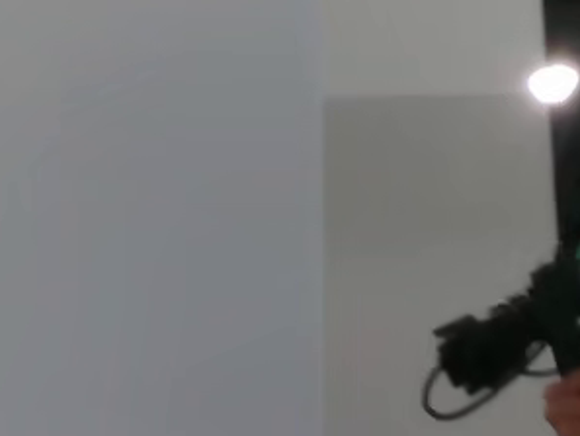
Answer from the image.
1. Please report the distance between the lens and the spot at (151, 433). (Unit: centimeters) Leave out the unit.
88.8
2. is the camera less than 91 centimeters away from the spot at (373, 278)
no
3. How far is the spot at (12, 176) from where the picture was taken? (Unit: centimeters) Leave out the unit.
97.9
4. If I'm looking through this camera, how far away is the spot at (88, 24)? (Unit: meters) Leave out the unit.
1.046
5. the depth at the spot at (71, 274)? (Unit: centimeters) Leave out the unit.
94.4
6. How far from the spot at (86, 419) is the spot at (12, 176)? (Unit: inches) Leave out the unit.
8.6
